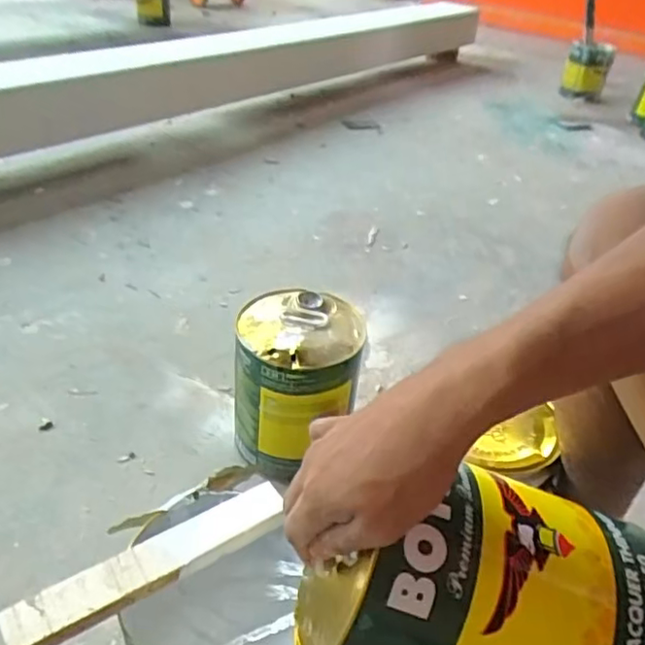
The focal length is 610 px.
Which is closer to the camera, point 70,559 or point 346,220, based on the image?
point 70,559

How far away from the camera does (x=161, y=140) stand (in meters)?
1.83

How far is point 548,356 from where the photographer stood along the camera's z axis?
0.32 meters

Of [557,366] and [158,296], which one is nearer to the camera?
[557,366]

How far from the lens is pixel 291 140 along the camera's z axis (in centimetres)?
207.4

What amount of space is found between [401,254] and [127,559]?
1.02m

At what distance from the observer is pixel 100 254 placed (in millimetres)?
1283

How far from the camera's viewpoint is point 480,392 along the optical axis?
0.31 m

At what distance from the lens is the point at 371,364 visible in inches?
41.00

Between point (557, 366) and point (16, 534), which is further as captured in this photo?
point (16, 534)

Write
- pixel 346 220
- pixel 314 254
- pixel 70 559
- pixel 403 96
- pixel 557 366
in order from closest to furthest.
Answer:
pixel 557 366, pixel 70 559, pixel 314 254, pixel 346 220, pixel 403 96

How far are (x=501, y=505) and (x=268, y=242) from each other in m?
1.07

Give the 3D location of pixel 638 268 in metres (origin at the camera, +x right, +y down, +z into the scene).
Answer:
(0.170, -0.029, 0.326)

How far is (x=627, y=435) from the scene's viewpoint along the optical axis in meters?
0.51

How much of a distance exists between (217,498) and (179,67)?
1865mm

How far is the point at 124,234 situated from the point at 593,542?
1179 millimetres

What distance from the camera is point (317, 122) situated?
7.203ft

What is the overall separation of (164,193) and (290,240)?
1.217ft

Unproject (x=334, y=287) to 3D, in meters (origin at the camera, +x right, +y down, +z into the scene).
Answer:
(0.026, -0.075, 1.280)

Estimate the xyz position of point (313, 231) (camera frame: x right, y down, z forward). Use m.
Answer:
(-0.022, -0.217, 1.449)

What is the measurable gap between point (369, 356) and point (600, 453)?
56.0 cm

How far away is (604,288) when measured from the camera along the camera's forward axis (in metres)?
0.33

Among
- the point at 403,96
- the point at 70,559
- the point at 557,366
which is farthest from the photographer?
the point at 403,96
